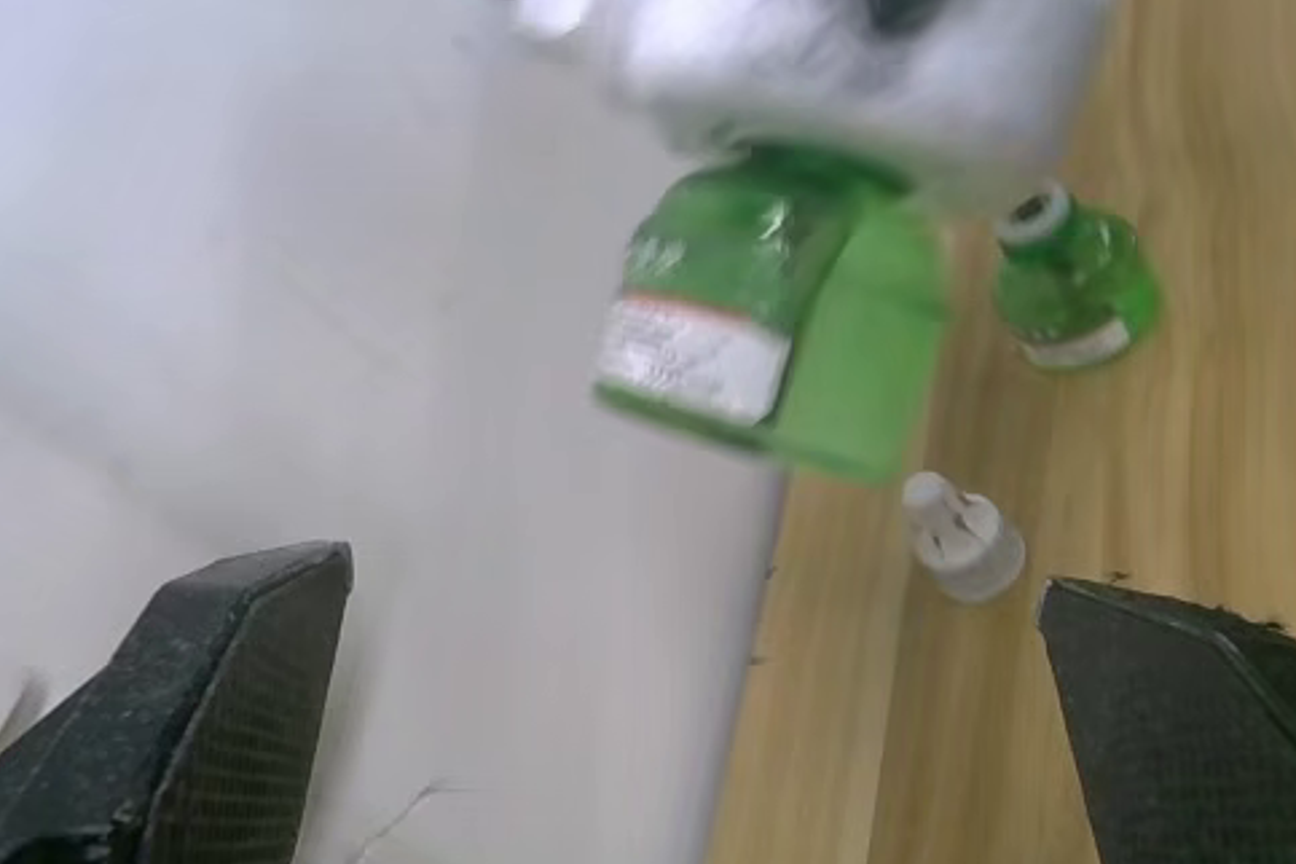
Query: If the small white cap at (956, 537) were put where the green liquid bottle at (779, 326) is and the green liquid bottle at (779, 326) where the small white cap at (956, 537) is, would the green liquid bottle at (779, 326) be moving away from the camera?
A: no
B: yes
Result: B: yes
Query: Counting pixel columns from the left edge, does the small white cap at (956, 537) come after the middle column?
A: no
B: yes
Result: B: yes
